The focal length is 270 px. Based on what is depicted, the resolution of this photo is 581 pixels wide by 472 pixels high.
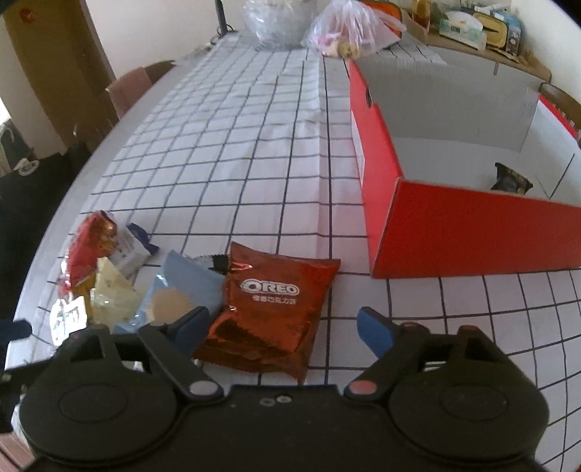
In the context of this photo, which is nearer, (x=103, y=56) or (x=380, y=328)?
(x=380, y=328)

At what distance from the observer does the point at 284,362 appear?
153mm

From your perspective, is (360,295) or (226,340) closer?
(226,340)

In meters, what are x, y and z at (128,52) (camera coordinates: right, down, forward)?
(-0.706, -0.878, 0.825)

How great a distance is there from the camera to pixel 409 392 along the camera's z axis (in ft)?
0.168

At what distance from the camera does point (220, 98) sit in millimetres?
436

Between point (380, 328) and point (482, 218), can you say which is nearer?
point (380, 328)

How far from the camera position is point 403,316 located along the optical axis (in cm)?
18.7

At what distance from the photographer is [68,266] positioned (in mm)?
203

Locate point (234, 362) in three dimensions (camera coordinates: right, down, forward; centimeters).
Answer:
(-3.3, 7.4, 15.9)

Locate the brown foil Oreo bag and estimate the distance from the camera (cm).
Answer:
(271, 312), 16.8 cm

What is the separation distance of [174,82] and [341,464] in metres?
0.764

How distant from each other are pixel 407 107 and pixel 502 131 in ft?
0.507

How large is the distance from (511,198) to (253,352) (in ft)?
0.574

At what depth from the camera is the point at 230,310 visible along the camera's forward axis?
0.554 feet

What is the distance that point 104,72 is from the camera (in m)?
1.760

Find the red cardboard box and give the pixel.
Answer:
(454,232)

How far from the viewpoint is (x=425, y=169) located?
0.270 meters

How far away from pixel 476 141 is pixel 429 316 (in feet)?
0.886
